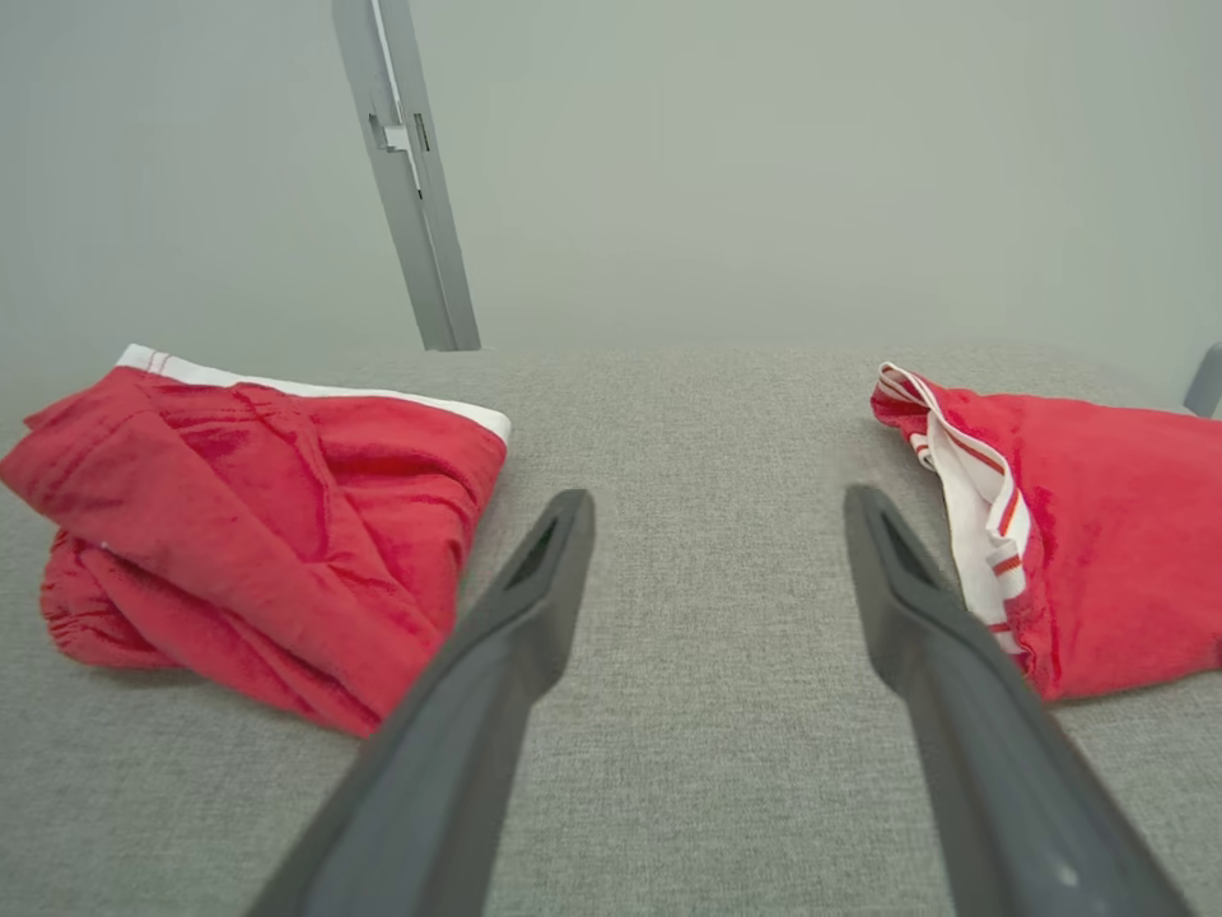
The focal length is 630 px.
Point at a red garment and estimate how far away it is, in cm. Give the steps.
Pixel: (149, 456)
Edges: (2, 461), (457, 580)
Apparent span = √((457 - 2)² + (580 - 461)²) = 470 px
True span ≈ 14.9 cm
Depth = focal length · true span / apparent span = 630 · 14.9 / 470 = 20.0 cm
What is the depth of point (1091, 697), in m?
0.214
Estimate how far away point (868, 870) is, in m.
0.174
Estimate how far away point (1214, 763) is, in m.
0.194
